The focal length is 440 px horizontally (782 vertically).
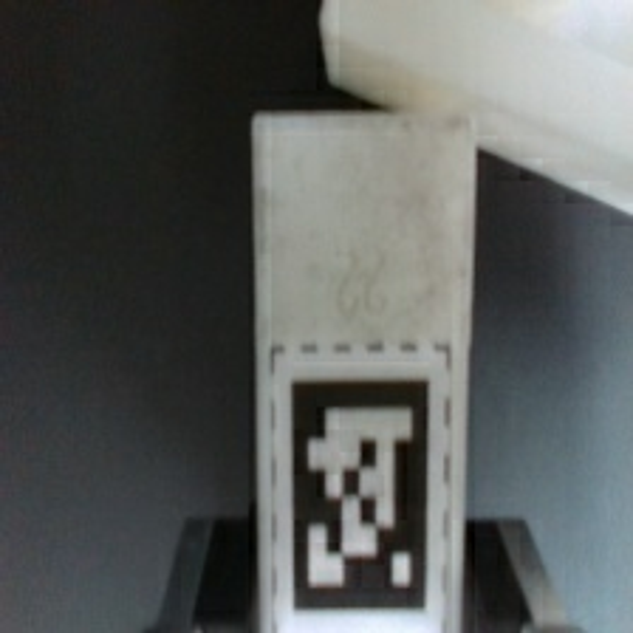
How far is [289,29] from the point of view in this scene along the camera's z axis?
9.0 cm

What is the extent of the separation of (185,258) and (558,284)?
78 millimetres

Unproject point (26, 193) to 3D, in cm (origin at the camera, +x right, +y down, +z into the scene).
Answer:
(-6.3, -1.4, 9.6)

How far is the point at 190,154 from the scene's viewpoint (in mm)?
94

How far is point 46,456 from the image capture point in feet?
0.332

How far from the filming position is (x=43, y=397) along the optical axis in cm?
10.0

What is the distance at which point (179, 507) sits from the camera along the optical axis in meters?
0.101

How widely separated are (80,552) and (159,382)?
0.098ft

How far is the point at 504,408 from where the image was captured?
9.5 cm

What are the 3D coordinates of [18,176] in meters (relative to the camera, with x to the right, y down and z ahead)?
(-0.065, -0.016, 0.096)

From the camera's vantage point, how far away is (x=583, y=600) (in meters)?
0.098

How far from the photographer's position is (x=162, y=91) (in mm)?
93

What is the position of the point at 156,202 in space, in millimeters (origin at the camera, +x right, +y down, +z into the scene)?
(-35, -13, 95)

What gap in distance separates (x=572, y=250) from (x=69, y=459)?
112 millimetres

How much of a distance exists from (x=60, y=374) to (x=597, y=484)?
0.386ft

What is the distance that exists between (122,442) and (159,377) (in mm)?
12

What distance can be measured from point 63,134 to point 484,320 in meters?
0.091

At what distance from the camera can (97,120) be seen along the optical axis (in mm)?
94
